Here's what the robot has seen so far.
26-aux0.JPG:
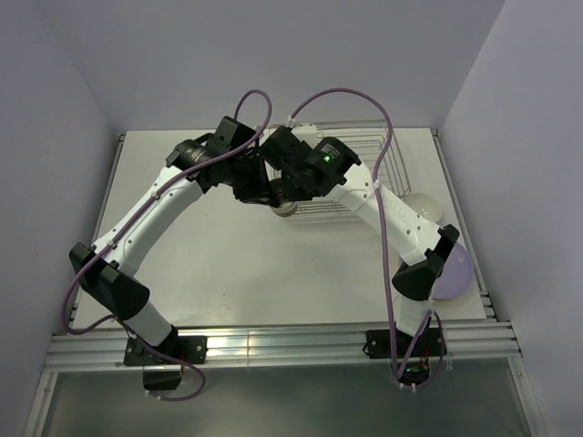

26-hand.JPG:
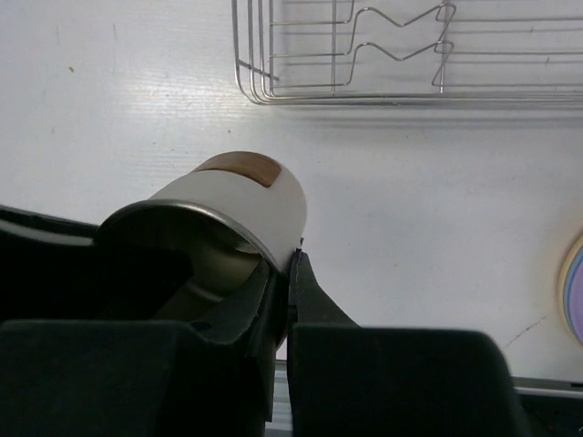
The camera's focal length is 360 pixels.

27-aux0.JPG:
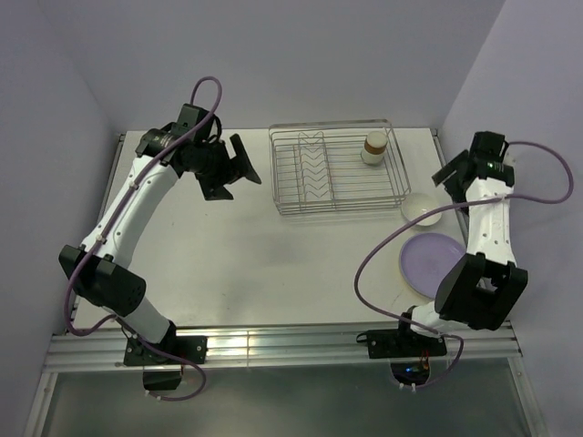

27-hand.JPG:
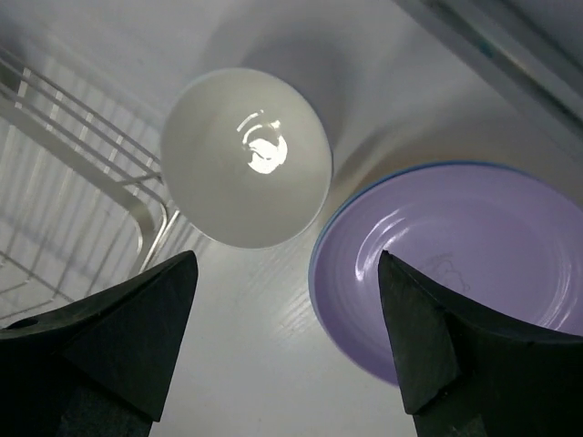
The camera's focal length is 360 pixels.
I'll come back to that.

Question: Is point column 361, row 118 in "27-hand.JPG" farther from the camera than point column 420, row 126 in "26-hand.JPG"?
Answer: No

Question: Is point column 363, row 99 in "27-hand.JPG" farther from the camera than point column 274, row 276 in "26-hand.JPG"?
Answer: Yes

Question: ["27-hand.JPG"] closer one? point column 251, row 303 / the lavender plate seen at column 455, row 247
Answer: lavender plate seen at column 455, row 247

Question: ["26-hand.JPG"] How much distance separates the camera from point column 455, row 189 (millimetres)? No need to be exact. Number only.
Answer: 402

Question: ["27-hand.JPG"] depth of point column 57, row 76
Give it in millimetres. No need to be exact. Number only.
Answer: 298

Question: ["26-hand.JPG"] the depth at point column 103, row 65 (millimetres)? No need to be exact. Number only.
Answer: 394

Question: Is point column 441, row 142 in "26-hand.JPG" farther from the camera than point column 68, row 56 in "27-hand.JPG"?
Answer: Yes

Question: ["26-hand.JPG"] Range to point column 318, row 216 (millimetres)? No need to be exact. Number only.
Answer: 416

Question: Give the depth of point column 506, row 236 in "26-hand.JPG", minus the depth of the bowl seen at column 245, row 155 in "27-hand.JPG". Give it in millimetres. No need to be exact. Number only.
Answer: 120

